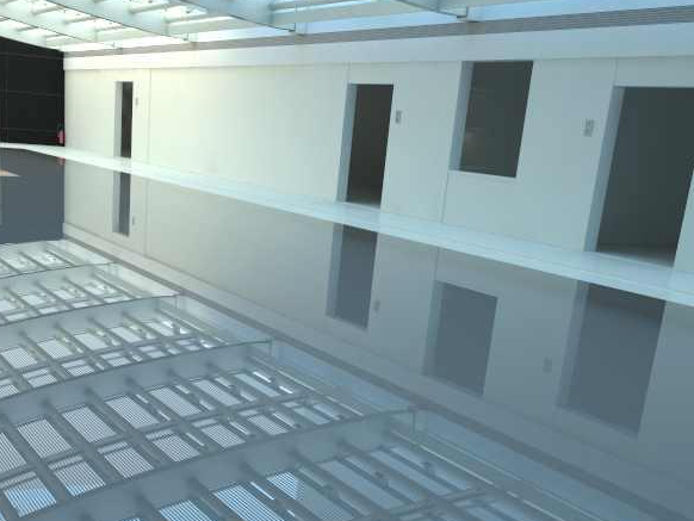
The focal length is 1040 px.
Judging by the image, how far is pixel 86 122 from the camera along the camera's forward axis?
37.8 meters

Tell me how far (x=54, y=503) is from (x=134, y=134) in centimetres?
3028

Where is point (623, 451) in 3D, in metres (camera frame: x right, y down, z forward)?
(1.44, 0.98, 5.45)

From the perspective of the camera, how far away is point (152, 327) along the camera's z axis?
7598mm

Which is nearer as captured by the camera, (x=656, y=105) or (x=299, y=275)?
(x=299, y=275)

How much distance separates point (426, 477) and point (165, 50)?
2758 cm

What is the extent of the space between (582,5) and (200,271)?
8.24m

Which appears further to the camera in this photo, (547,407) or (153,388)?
(547,407)

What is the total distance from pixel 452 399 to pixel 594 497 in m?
1.69

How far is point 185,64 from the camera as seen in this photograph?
29586 millimetres

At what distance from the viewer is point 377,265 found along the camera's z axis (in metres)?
12.6

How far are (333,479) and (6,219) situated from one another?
412 inches

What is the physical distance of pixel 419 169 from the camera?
19.9 metres

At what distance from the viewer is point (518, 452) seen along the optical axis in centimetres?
524

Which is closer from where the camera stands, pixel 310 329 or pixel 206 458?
pixel 206 458

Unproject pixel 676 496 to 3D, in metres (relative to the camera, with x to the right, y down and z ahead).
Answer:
(1.51, 1.07, 4.76)

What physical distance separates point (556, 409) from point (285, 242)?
824cm

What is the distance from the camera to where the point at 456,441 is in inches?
210

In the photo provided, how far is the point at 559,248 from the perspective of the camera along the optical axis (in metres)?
16.2

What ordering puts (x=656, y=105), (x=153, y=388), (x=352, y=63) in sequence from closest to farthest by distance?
1. (x=153, y=388)
2. (x=656, y=105)
3. (x=352, y=63)

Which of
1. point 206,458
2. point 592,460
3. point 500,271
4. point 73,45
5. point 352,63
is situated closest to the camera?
point 206,458

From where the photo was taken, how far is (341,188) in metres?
22.5

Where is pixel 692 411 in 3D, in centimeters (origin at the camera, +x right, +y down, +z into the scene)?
(212, 92, 650)
